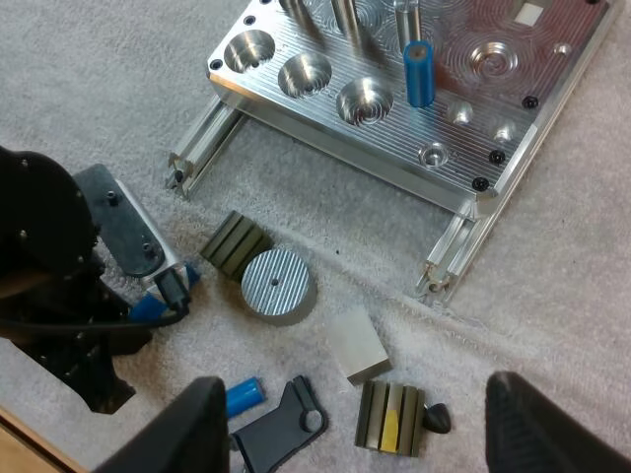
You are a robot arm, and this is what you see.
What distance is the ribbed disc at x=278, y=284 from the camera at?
around 0.418 m
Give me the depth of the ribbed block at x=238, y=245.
around 0.430 m
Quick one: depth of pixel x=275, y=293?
around 0.416 m
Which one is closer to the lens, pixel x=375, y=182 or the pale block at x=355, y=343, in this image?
the pale block at x=355, y=343
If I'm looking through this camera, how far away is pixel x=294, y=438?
around 0.394 m
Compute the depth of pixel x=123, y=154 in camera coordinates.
around 0.514 m
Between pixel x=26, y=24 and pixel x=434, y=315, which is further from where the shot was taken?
pixel x=26, y=24
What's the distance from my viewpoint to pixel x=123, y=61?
around 0.548 m
